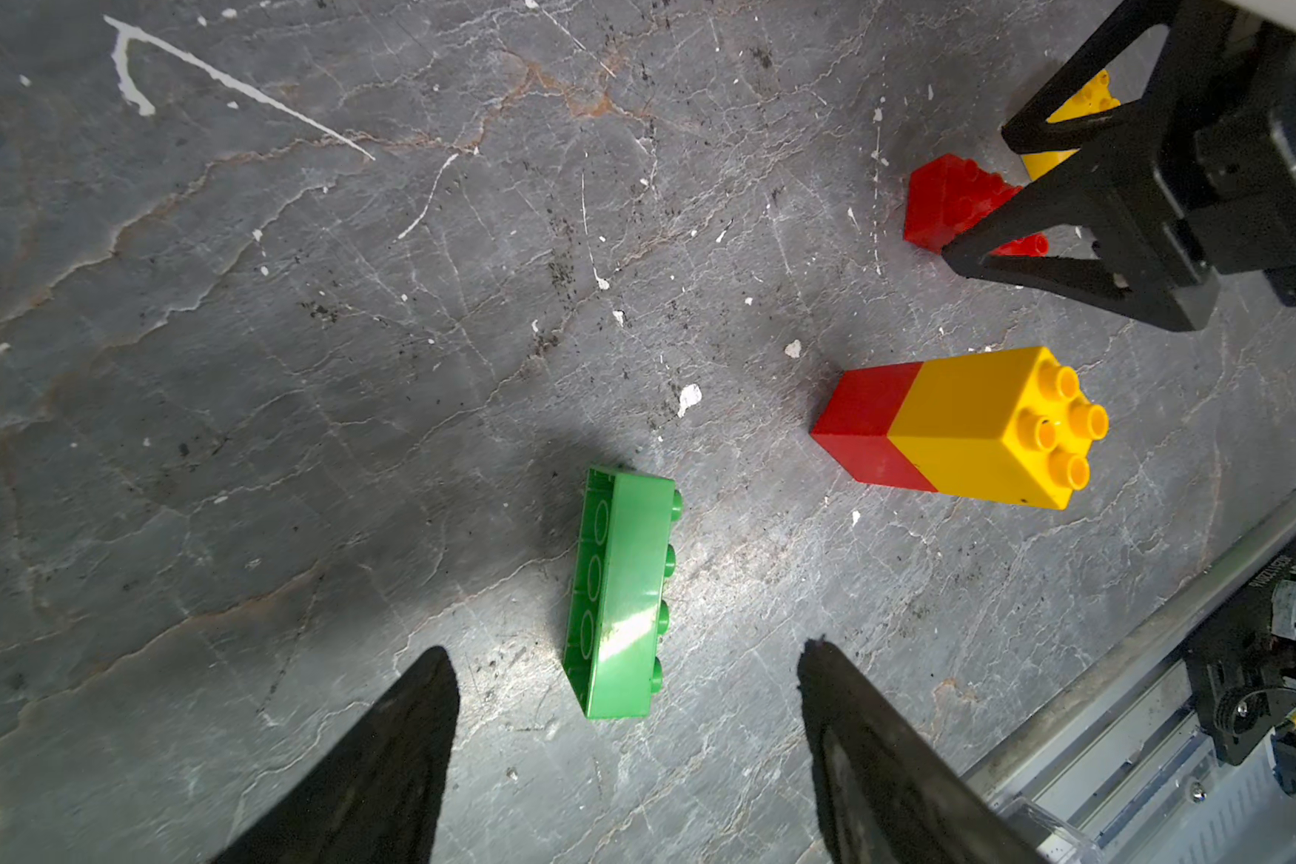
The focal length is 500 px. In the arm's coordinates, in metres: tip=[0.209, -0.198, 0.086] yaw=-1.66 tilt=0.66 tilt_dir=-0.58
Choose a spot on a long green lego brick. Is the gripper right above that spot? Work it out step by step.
Long green lego brick: pixel (619, 615)
Spot straight below the gripper: (553, 585)
Offset right in the picture ≈ 0.013 m
Offset up in the picture ≈ -0.002 m
Picture right, in the arm's axes = (cos(yaw), sin(yaw)) = (cos(-1.66), sin(-1.66)) = (-0.089, -0.996)
Picture up, in the arm's axes = (-sin(yaw), cos(yaw)) = (0.996, -0.089)
Move = offset right × picture right + offset up × picture up = 0.013 × (-0.089, -0.996) + (-0.002) × (0.996, -0.089) = (-0.003, -0.013) m
New position = tip + move = (0.209, -0.198) + (-0.003, -0.013) = (0.206, -0.211) m
Length of the move = √((-0.003)² + (-0.013)²) = 0.013 m
Lined up (within 0.02 m)? 0.013 < 0.02, so yes
